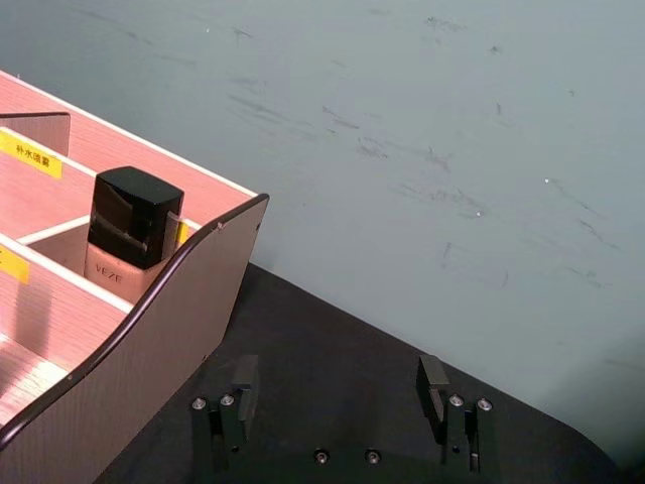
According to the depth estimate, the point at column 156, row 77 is 0.43 metres from the camera.
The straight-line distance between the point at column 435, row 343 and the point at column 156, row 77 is 0.42 metres.
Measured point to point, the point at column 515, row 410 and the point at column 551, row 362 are 0.06 metres apart.
